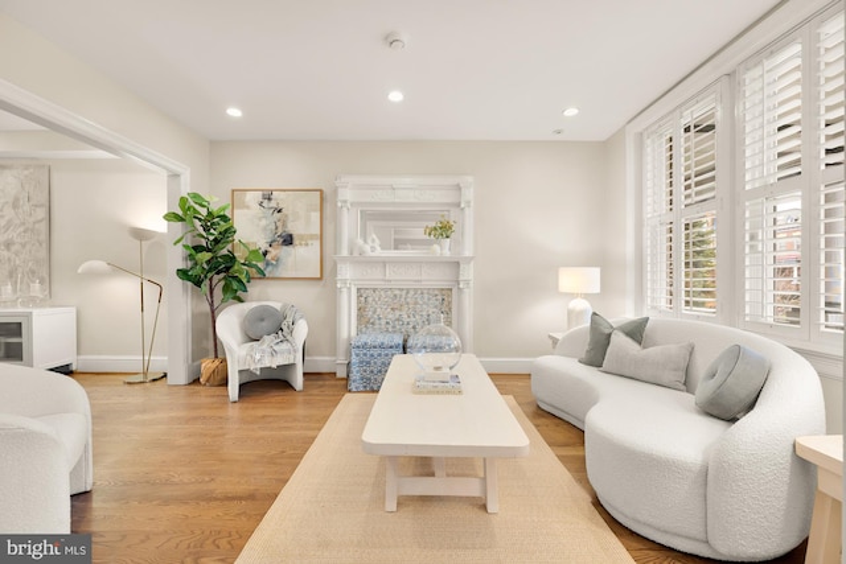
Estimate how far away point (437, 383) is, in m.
2.164
